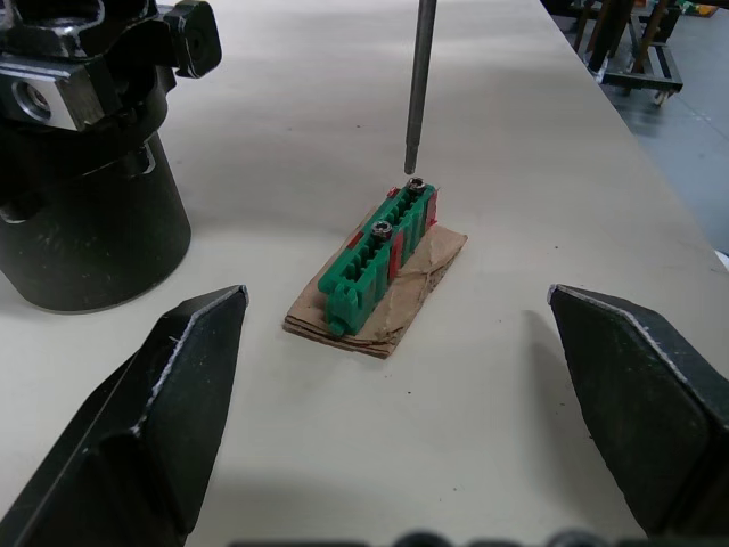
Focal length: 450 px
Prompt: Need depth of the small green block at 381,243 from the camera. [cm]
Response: 10.7 cm

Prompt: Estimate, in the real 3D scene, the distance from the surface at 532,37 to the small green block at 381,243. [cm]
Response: 22.3 cm

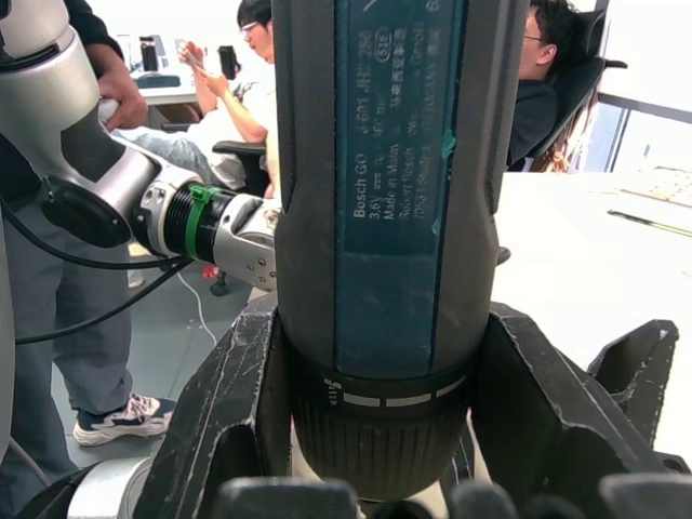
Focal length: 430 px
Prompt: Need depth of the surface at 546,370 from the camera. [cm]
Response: 6.3 cm

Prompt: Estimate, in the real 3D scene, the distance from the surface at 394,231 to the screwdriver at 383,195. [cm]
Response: 0.6 cm

